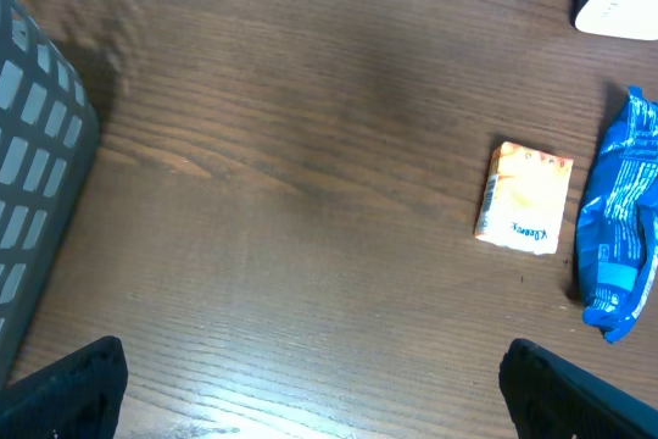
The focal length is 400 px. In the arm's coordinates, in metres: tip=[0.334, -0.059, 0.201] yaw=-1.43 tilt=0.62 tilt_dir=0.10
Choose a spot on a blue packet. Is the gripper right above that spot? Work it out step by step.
Blue packet: pixel (631, 184)
Spot straight below the gripper: (300, 310)
Error right in the picture ≈ 0.251 m
Error up in the picture ≈ 0.098 m
Picture right, in the arm's axes = (cos(yaw), sin(yaw)) = (cos(-1.43), sin(-1.43)) = (0.140, -0.990)
Picture up, in the arm's axes = (-sin(yaw), cos(yaw)) = (0.990, 0.140)
Move = error right × picture right + error up × picture up = 0.251 × (0.140, -0.990) + 0.098 × (0.990, 0.140) = (0.132, -0.235) m
Target = tip + move = (0.334, -0.059) + (0.132, -0.235) = (0.466, -0.294) m
Length of the move = √(0.132² + (-0.235)²) = 0.270 m
Lined up (within 0.02 m)? 0.270 ≥ 0.02, so no
